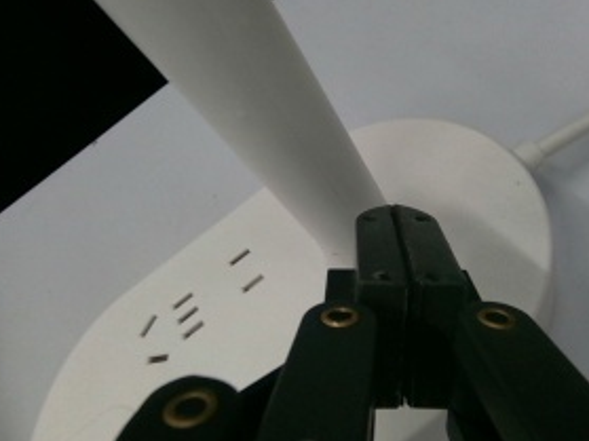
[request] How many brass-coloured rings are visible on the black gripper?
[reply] Three brass-coloured rings
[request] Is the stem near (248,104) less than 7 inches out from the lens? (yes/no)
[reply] Yes.
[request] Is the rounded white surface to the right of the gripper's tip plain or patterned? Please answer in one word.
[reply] Plain
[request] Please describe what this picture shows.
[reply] The picture shows a black gripper in front of a white object that has a rounded base with small dark slots, a thick upright stem and a white cable, resting on a pale surface.
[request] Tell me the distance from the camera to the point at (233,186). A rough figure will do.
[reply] Looks like 9 inches.
